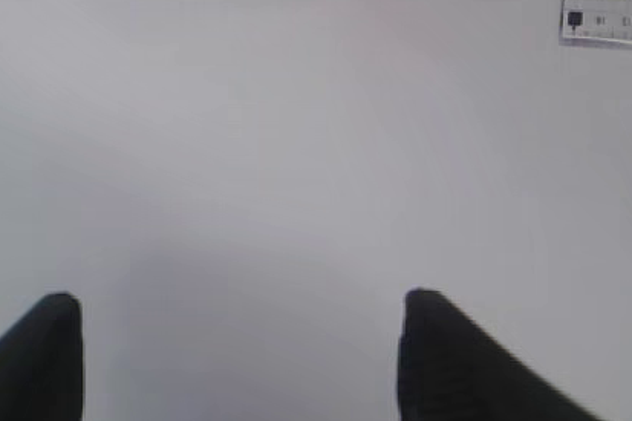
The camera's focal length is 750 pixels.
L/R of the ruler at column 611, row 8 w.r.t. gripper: Right
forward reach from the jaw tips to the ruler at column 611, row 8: 18.8 cm
